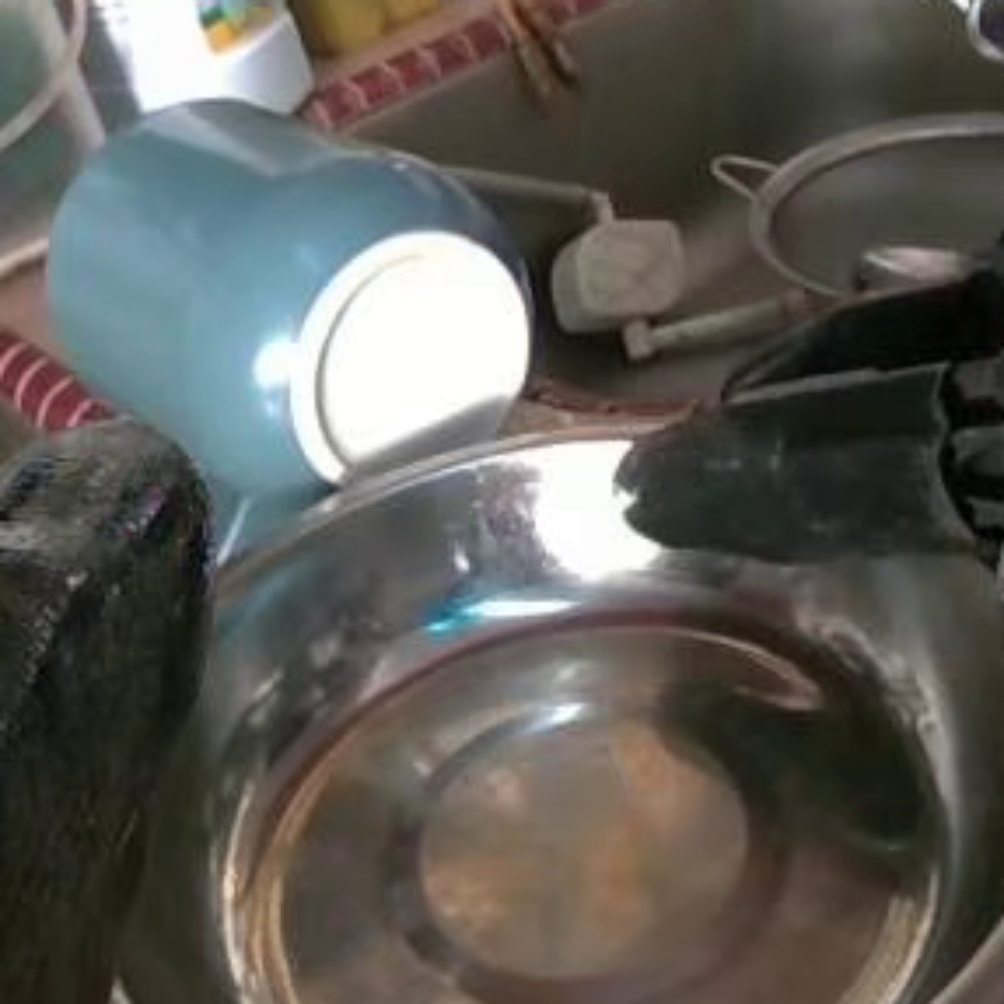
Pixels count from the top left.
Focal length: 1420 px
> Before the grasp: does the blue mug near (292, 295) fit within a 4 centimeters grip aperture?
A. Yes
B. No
B
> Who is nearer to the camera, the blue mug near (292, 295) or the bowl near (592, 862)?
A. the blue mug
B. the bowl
B
